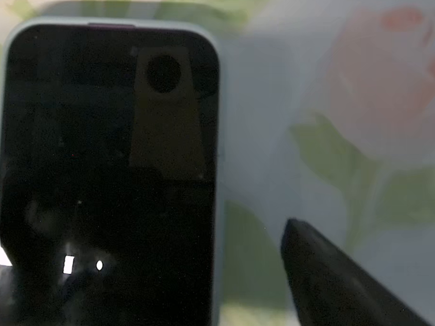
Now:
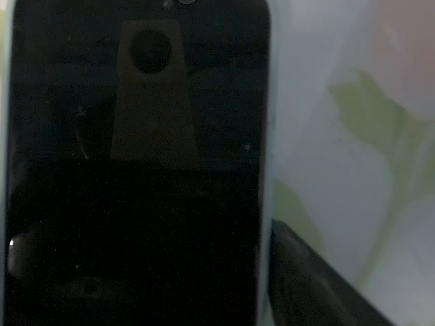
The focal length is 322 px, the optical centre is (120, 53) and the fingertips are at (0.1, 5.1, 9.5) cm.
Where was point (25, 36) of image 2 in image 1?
[16, 77]
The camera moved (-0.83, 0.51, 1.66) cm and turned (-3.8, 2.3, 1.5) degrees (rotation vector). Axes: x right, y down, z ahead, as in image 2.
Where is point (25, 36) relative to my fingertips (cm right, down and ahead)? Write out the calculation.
Match in image 1: (16, 77)
Lens distortion: small, but non-square pixels can throw off triangulation
Estimated depth ≈ 8.6 cm
Right of the camera = (x - centre x) × depth / focal length = (25 - 120) × 8.6 / 322 = -2.5 cm
Down from the camera = (y - centre y) × depth / focal length = (36 - 53) × 8.6 / 322 = -0.5 cm
Offset = (right, down, depth) - fingertips = (-2.5, -0.5, 8.6) - (0.1, 5.1, 9.5) = (-2.6, -5.6, -0.9) cm
Between the fingers? no
